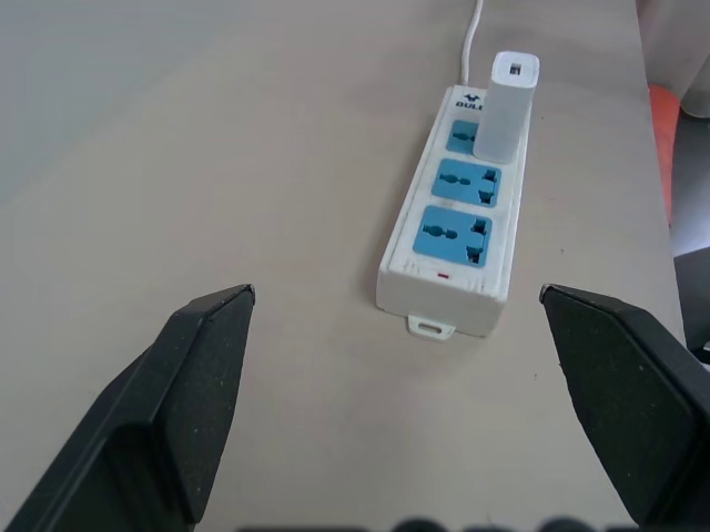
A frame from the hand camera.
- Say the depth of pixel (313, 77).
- Approximately 368 millimetres.
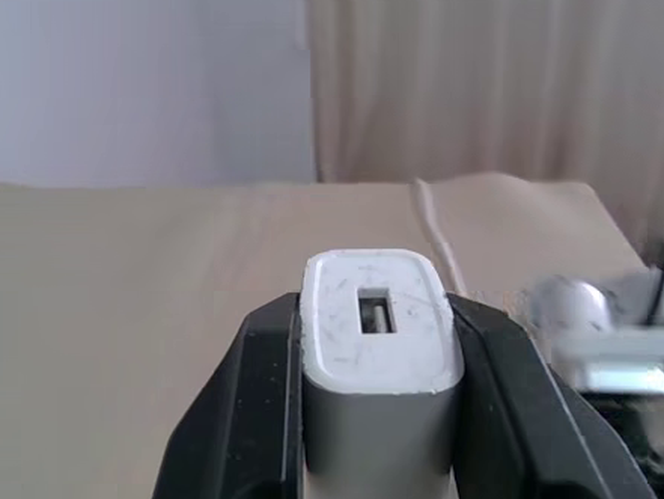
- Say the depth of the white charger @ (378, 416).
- Approximately 74 millimetres.
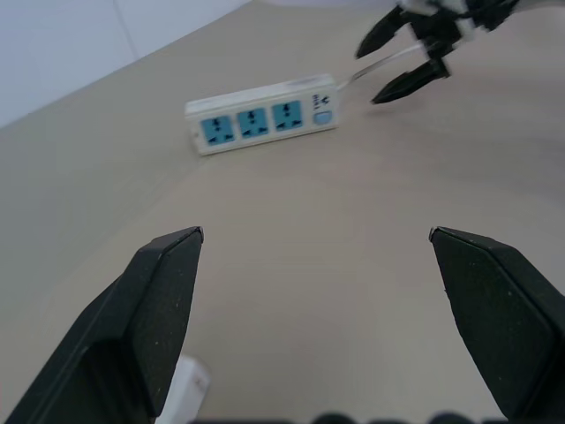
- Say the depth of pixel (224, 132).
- Approximately 402 millimetres.
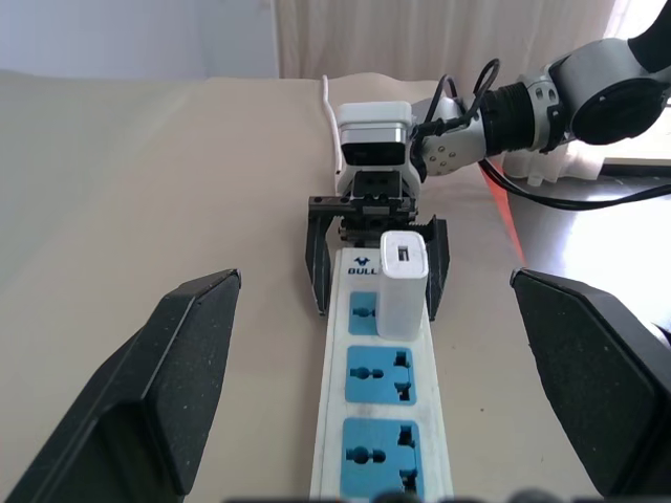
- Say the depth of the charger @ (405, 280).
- Approximately 202 millimetres.
